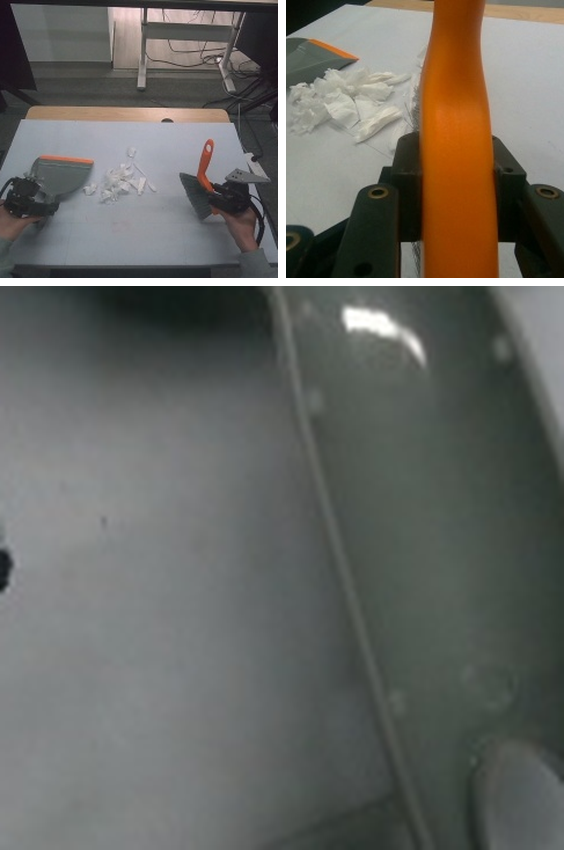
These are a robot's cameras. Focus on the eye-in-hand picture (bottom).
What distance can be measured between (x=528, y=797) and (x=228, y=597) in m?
0.050

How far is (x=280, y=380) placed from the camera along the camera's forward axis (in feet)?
0.471

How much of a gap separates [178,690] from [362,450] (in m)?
0.043

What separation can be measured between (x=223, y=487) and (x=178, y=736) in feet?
0.115

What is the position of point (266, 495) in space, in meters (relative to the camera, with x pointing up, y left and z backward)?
(0.010, 0.002, -0.143)

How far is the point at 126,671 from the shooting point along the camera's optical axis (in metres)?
0.142

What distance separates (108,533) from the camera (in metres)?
0.143

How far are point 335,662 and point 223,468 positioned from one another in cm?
3.2

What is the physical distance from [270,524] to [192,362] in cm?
2.6

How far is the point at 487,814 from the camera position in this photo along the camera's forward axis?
0.139 meters

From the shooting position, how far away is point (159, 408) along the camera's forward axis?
144 millimetres

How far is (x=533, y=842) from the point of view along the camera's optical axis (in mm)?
139

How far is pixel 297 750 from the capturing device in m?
0.141

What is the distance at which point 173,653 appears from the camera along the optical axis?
14.2cm

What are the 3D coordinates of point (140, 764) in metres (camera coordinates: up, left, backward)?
(-0.027, 0.019, -0.142)

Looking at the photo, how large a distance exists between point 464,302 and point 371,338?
0.013 metres

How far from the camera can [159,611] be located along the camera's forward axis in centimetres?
14.3

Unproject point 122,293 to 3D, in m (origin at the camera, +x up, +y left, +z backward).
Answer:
(0.040, 0.023, -0.145)
